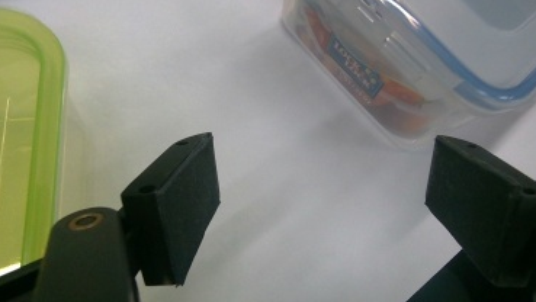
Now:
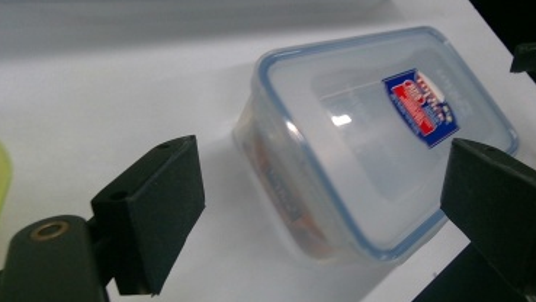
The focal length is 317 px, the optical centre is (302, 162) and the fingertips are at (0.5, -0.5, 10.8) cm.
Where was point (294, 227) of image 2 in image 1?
[375, 105]
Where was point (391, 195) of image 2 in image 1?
[507, 24]
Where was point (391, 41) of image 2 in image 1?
out of view
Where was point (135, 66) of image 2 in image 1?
out of view
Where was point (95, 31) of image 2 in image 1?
out of view
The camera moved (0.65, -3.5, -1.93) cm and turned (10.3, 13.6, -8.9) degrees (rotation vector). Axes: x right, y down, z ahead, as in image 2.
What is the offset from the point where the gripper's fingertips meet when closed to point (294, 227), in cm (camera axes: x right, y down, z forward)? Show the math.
In image 1: (375, 105)
Lens distortion: small
With the camera's turn undone = (375, 105) rotated by (-10.3, -13.6, 8.9) degrees = (301, 169)
Shift in y = 169 - 227 = -58 px
Pixels from centre = 169 - 162 = 7 px
Depth = (focal length · move down - pixels from centre · move ahead) / shift = (317 · (-3.5) - 7 · (-1.93)) / (-58) = (-1109.5 - (-13.51)) / (-58) = -1095.99 / (-58) = 18.9 cm
Right of the camera = (x - centre x) · depth / focal length = (294 - 302) · 18.9 / 317 = -0.5 cm
Down from the camera = (y - centre y) · depth / focal length = (227 - 162) · 18.9 / 317 = 3.9 cm
From the fingertips = (right, down, depth) - fingertips = (-0.5, 3.9, 18.9) - (0.5, -0.5, 10.8) = (-1.0, 4.4, 8.1) cm
Between the fingers? no
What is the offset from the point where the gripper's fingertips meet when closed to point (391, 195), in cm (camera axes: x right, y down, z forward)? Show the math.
In image 1: (507, 24)
Lens distortion: small
With the camera's turn undone = (507, 24) rotated by (-10.3, -13.6, 8.9) degrees = (418, 121)
Shift in y = 121 - 195 = -74 px
Pixels from centre = 121 - 162 = -41 px
Depth = (focal length · move down - pixels from centre · move ahead) / shift = (317 · (-3.5) - (-41) · (-1.93)) / (-74) = (-1109.5 - 79.13) / (-74) = -1188.63 / (-74) = 16.1 cm
Right of the camera = (x - centre x) · depth / focal length = (391 - 302) · 16.1 / 317 = 4.5 cm
Down from the camera = (y - centre y) · depth / focal length = (195 - 162) · 16.1 / 317 = 1.7 cm
From the fingertips = (right, down, depth) - fingertips = (4.5, 1.7, 16.1) - (0.5, -0.5, 10.8) = (4.0, 2.2, 5.3) cm
Between the fingers? no
